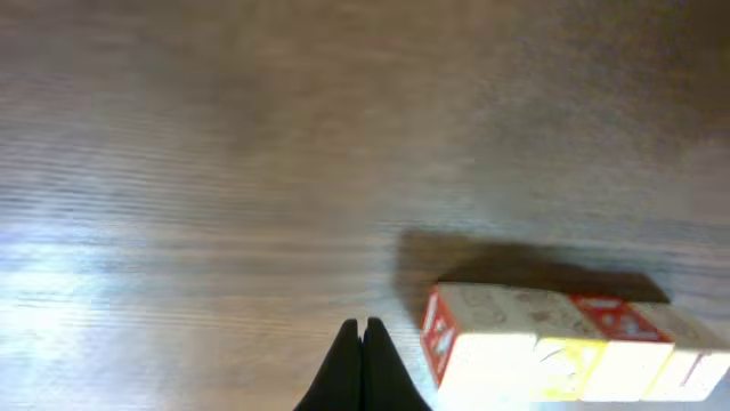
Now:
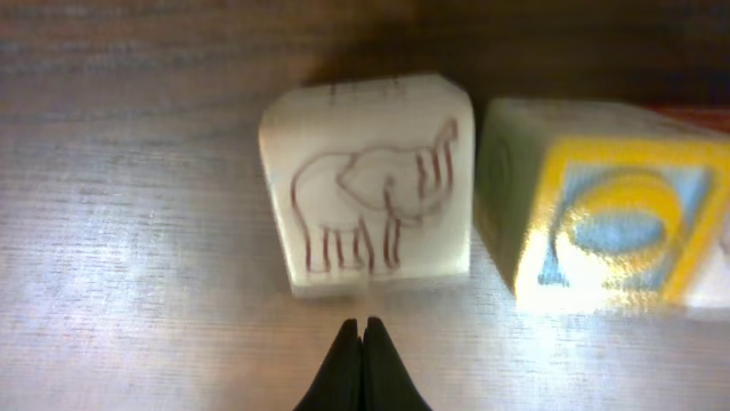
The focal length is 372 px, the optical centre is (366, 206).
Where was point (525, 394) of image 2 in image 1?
out of view
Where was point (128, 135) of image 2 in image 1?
[314, 285]
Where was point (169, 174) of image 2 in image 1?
[331, 304]
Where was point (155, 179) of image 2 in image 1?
[322, 307]
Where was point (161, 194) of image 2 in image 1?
[323, 314]
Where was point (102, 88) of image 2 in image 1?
[307, 262]
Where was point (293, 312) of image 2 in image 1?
hidden
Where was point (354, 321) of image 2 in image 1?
on the gripper
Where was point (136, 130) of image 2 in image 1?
[320, 282]
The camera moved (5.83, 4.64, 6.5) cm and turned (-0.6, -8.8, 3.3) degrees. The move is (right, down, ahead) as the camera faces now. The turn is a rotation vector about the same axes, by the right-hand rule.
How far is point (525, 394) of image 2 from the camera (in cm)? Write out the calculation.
Same point in image 1: out of view, so can't triangulate
Estimated depth ≈ 11.8 cm
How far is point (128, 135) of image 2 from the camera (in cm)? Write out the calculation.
Same point in image 1: (314, 285)
Lens distortion: small
With the camera's turn undone = (314, 285) rotated by (0.6, 8.8, -3.3) degrees = (376, 281)
Disparity in x = 376 - 128 = 248 px
Pixels from centre = 376 - 366 = 10 px
Depth = (focal length * move right - pixels from centre * move ahead) / disparity = (372 * 5.83 - 10 * 6.5) / 248 = (2168.76 - 65) / 248 = 2103.76 / 248 = 8.5 cm
